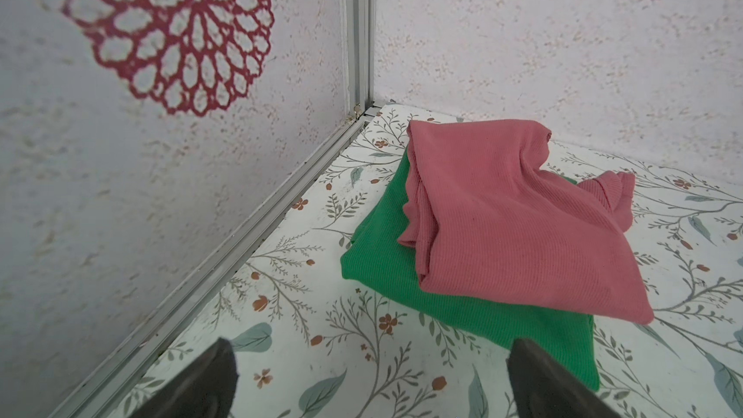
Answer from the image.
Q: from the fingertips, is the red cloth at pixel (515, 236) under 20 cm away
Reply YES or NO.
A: YES
